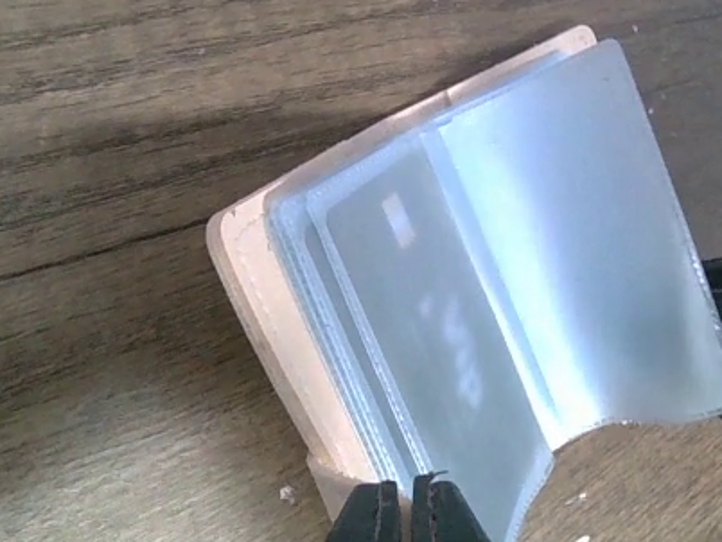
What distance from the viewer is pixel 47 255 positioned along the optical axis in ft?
0.456

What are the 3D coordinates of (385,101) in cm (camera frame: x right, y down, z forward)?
(0.6, -4.3, 17.8)

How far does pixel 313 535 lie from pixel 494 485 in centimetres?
4.4

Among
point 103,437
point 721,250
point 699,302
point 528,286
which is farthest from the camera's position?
point 721,250

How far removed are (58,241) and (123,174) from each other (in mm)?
18

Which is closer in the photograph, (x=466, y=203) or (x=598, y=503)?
(x=466, y=203)

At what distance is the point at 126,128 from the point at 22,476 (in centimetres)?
7.1

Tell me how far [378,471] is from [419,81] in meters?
0.100

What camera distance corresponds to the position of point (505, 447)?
0.564 ft

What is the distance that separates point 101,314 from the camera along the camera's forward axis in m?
0.143

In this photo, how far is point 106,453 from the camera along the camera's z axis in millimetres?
143

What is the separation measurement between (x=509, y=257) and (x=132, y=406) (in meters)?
0.098

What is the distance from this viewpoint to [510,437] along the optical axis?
0.174m

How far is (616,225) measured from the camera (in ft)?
0.555

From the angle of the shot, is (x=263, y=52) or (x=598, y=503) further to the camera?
(x=598, y=503)

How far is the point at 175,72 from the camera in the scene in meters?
0.152

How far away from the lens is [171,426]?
15.0 cm

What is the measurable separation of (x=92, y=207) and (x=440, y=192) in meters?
0.083

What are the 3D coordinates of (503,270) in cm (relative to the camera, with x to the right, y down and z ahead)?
(3.8, 0.0, 18.4)

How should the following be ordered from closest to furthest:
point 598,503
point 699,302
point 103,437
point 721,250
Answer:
point 103,437
point 699,302
point 598,503
point 721,250

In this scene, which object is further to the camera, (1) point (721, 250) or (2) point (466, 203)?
(1) point (721, 250)

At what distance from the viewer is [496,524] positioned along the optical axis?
15.8cm

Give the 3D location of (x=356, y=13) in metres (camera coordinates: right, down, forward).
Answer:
(-0.001, -0.064, 0.174)
